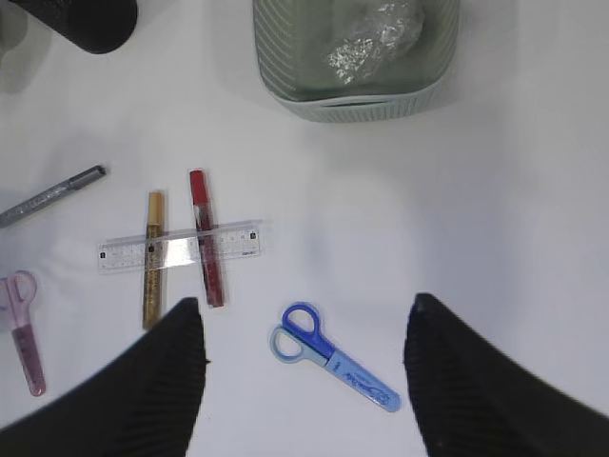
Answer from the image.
(1) In order to align with the blue scissors at pixel column 332, row 358, should the arm translate left or right?
Solution: right
(2) How far forward of the tool tip is the blue scissors at pixel column 332, row 358, along the tool axis? Roughly is fine.
Solution: approximately 8 inches
